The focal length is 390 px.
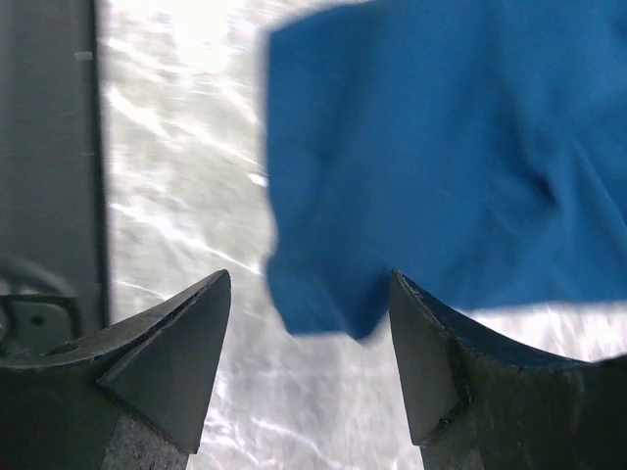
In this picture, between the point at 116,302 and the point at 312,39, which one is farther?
the point at 116,302

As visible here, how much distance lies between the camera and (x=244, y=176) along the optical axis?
0.192 meters

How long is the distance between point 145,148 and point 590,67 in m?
0.209

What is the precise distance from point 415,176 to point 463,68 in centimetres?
5.5

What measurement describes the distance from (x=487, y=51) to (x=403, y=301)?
12.9 cm

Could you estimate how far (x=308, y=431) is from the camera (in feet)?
0.792

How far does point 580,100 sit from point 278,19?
0.142 m

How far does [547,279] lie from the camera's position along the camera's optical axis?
20.9 cm

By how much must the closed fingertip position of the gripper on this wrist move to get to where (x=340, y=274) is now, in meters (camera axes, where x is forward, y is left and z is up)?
(0.049, -0.015, -0.003)

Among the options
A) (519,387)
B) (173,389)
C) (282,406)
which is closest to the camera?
(519,387)

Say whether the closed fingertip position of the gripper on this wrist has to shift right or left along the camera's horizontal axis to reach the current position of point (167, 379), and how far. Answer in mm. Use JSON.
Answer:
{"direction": "left", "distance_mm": 31}

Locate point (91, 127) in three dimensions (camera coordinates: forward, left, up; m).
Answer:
(0.178, 0.107, 0.049)

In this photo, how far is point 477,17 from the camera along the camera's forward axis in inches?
6.91

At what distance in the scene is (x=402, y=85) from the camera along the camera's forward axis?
0.597ft

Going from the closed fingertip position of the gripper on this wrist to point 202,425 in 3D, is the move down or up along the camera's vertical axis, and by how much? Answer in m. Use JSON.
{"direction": "down", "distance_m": 0.040}

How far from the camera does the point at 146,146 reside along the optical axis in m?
0.183

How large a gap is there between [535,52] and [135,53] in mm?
178

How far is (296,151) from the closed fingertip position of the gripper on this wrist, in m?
0.070

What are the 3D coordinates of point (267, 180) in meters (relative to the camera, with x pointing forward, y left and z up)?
(0.193, 0.027, 0.026)

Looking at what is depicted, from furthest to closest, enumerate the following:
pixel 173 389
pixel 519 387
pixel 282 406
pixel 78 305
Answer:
1. pixel 282 406
2. pixel 78 305
3. pixel 173 389
4. pixel 519 387

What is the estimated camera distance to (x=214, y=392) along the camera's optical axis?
0.744 ft

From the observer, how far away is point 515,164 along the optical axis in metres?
0.180

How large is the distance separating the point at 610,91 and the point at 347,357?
190mm

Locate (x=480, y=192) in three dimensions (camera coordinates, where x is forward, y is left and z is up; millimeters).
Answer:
(184, -76, 20)

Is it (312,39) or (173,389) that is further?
(312,39)

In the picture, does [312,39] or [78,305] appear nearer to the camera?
[312,39]

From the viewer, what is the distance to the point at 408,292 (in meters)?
0.117
